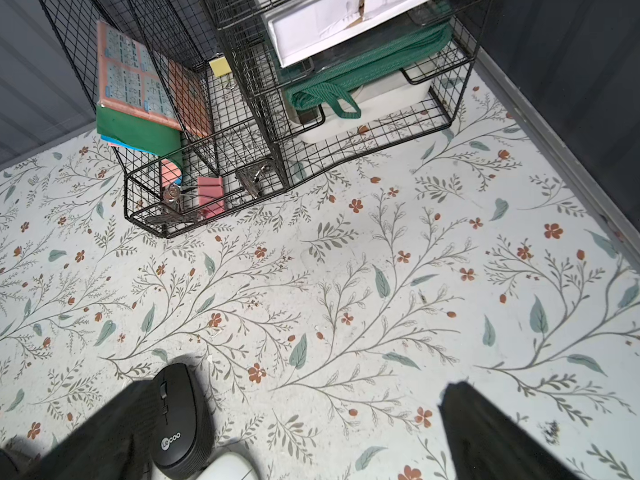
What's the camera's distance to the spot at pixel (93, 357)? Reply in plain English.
Relative to the camera, the spot at pixel (93, 357) sits at a depth of 371 millimeters.
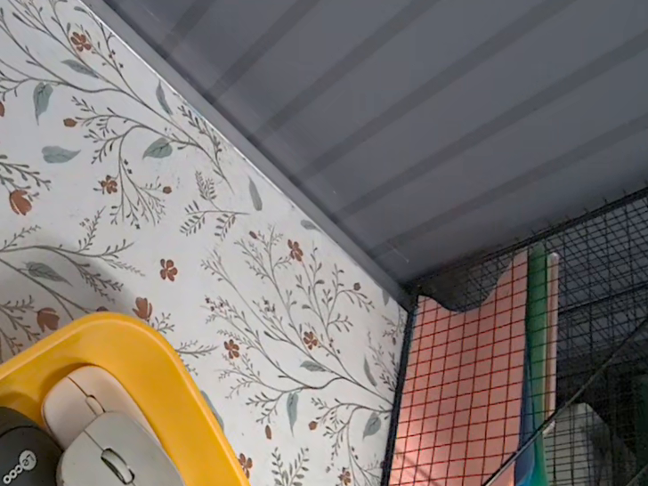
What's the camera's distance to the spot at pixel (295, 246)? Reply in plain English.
Relative to the camera, the spot at pixel (295, 246) sits at a depth of 551 millimeters.
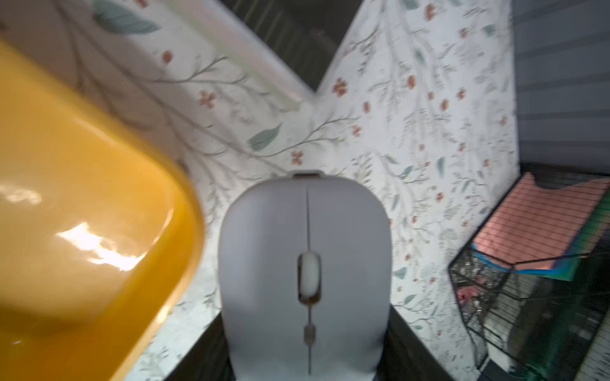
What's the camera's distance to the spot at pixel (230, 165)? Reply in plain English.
Relative to the camera, the spot at pixel (230, 165) sits at a depth of 181 millimeters.
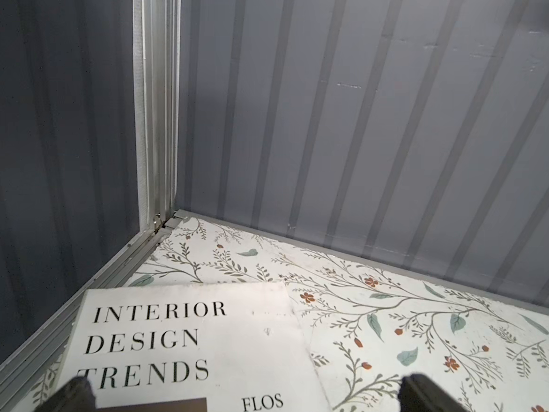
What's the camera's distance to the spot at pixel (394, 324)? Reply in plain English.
Relative to the camera, the spot at pixel (394, 324) sits at a depth of 345 millimeters.
